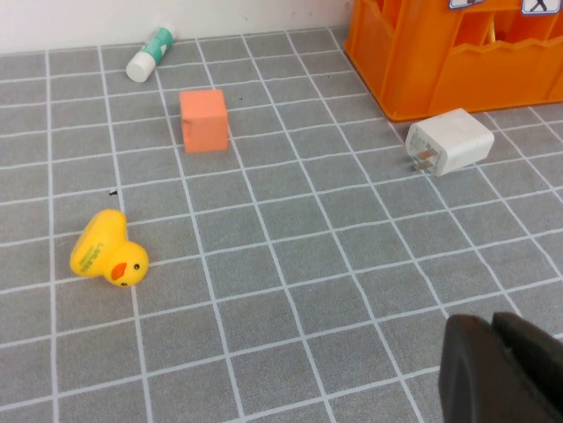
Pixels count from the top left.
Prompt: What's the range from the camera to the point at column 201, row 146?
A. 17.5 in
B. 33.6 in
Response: A.

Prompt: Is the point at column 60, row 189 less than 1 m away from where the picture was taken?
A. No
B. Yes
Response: B.

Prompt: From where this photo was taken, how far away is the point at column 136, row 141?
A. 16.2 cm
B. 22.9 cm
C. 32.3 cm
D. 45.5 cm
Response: D.

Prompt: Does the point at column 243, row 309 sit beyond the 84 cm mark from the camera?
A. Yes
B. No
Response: B.

